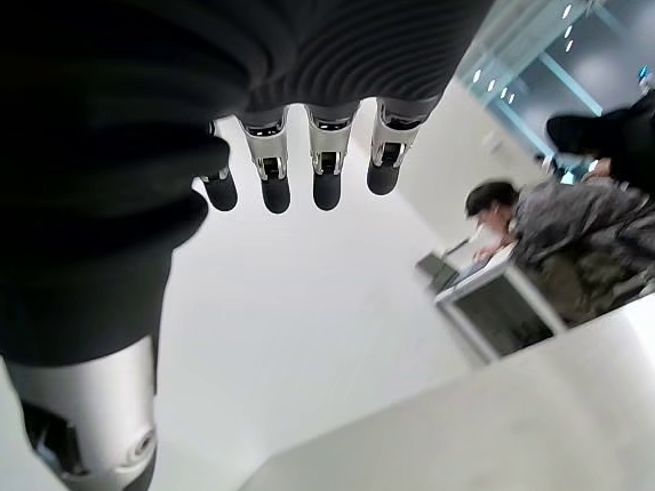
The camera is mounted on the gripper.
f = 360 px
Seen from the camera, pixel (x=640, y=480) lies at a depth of 9.8 in.
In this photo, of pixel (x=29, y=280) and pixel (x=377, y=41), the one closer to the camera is pixel (x=29, y=280).
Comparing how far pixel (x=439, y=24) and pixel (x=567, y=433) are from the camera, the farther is pixel (x=567, y=433).
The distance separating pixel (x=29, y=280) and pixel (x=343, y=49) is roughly 2.5 in.
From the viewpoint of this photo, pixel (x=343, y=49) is 2.7 in away.
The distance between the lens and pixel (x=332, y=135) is 5.2 in.
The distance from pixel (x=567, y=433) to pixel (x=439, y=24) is 15.5 in.
